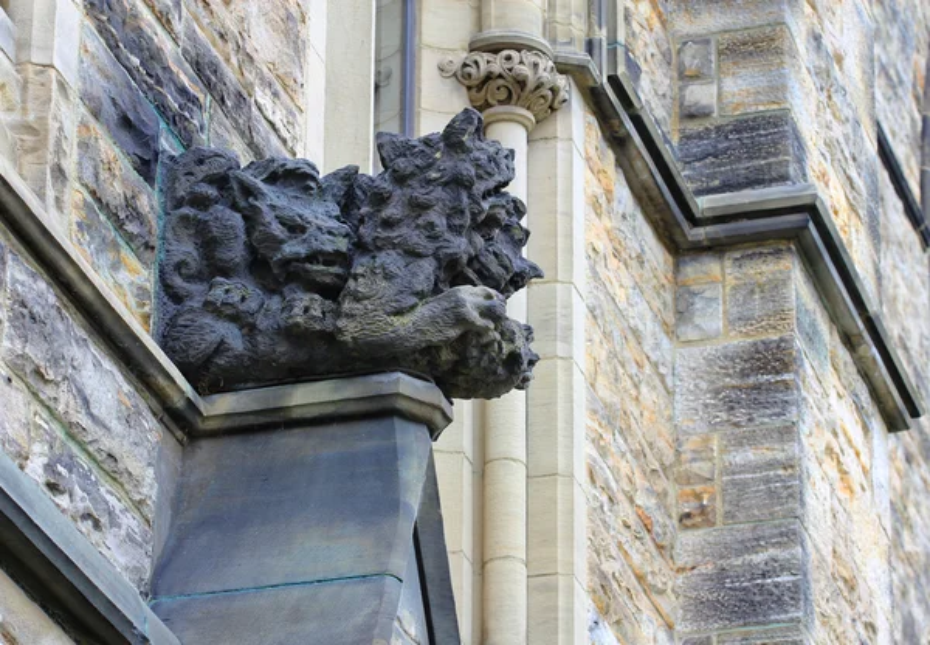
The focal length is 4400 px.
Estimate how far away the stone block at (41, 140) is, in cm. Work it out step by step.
Edges: (46, 65), (46, 208)
Actual size ≈ 22.0 cm
Apparent size = 208 - 65 = 143 px
Depth = focal length × actual size / apparent size = 4400 × 22.0 / 143 = 676.9 cm
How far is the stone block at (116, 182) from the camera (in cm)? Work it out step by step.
Edges: (82, 116), (151, 267)
Actual size ≈ 26.8 cm
Apparent size = √((151 - 82)² + (267 - 116)²) = 166 px
Depth = focal length × actual size / apparent size = 4400 × 26.8 / 166 = 710.4 cm
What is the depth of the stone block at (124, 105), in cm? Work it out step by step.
Edges: (85, 24), (151, 185)
Actual size ≈ 28.4 cm
Apparent size = √((151 - 85)² + (185 - 24)²) = 174 px
Depth = focal length × actual size / apparent size = 4400 × 28.4 / 174 = 718.2 cm
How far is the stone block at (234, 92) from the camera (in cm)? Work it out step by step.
Edges: (183, 20), (278, 154)
Actual size ≈ 29.3 cm
Apparent size = √((278 - 183)² + (154 - 20)²) = 164 px
Depth = focal length × actual size / apparent size = 4400 × 29.3 / 164 = 786.1 cm
